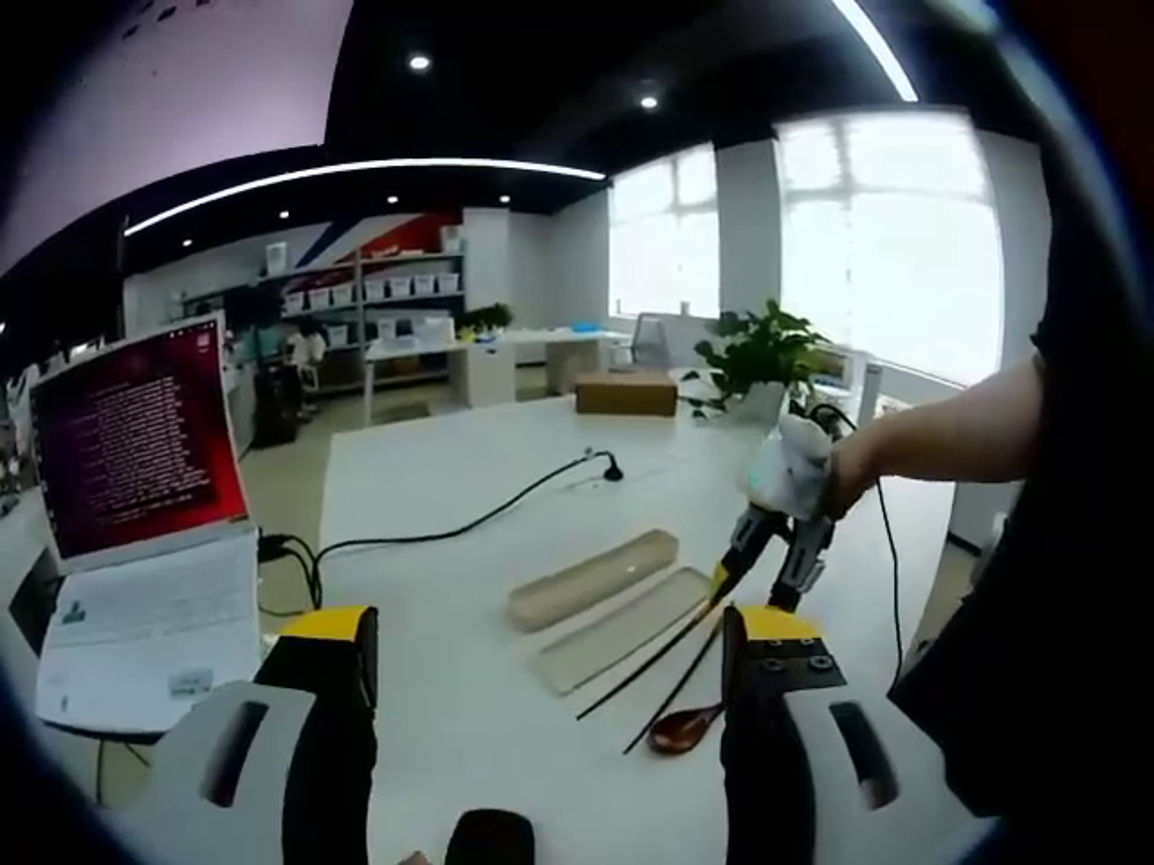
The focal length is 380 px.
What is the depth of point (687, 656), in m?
0.33
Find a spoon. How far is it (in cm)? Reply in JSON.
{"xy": [678, 730], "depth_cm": 23.7}
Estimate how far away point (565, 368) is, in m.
3.64
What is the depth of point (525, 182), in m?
4.82
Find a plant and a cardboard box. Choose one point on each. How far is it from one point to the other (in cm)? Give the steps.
Plant: at (767, 346), depth ≈ 99.8 cm
Cardboard box: at (646, 395), depth ≈ 109.5 cm
Gap in the image plane ≈ 39.2 cm
Depth gap = 109.5 - 99.8 = 9.7 cm
Total distance = √(gap in the image plane² + depth gap²) = √(39.2² + 9.7²) = 40.4 cm
